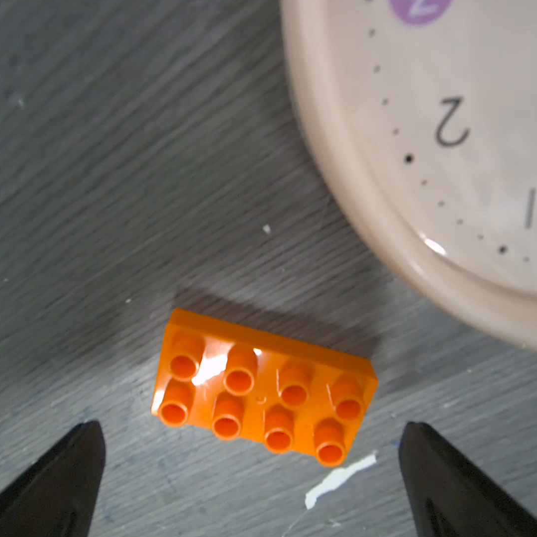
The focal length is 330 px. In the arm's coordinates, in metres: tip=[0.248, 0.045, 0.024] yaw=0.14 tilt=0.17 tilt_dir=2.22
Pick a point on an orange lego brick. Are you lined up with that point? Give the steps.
Orange lego brick: pixel (244, 383)
Going straight down, the gripper lands at: (266, 425)
Gap right in the picture ~ -0.006 m
Gap up in the picture ~ 0.012 m
Picture right, in the arm's axes = (cos(yaw), sin(yaw)) = (cos(0.14), sin(0.14)) = (0.990, 0.140)
Picture up, in the arm's axes = (-sin(yaw), cos(yaw)) = (-0.140, 0.990)
Move = gap right * picture right + gap up * picture up = -0.006 * (0.990, 0.140) + 0.012 * (-0.140, 0.990) = (-0.008, 0.011) m
Target = tip + move = (0.248, 0.045) + (-0.008, 0.011) = (0.240, 0.056) m
Distance to move = sqrt((-0.008)**2 + 0.011**2) = 0.014 m
Lined up (within 0.02 m)? 0.014 < 0.02, so yes
